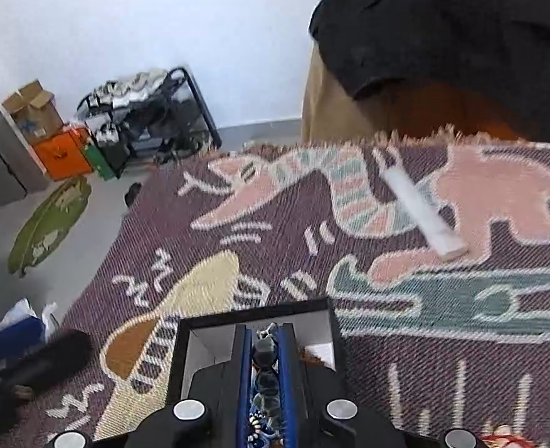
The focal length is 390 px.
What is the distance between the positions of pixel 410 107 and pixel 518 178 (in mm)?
219

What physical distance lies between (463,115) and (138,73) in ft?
5.852

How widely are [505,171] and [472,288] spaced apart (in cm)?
13.4

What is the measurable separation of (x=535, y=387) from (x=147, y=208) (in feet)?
1.430

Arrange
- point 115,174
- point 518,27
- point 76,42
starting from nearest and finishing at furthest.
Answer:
point 518,27 → point 76,42 → point 115,174

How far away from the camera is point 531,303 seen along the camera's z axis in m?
0.241

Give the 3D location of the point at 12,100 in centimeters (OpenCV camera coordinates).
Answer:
(-173.4, -83.9, 203.6)

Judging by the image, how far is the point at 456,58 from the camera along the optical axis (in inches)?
18.07

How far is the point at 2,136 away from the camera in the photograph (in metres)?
2.141

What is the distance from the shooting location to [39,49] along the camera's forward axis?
70.96 inches

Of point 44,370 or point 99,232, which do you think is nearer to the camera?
point 44,370

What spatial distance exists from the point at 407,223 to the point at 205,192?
9.11 inches

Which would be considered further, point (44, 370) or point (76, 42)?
point (76, 42)

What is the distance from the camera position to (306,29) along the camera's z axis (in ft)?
4.900

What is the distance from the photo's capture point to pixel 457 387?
22.0 cm

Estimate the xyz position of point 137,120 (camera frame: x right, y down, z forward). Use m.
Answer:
(-0.677, -0.516, 1.785)

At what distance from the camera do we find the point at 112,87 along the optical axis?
1.736 meters

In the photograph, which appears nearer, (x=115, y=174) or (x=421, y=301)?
(x=421, y=301)

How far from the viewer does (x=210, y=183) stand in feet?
1.469

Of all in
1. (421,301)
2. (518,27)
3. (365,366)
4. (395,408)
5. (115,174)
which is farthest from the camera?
(115,174)

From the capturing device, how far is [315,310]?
240 mm

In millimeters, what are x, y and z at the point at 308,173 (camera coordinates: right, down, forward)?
(35, -54, 404)

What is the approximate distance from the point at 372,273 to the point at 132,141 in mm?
1817
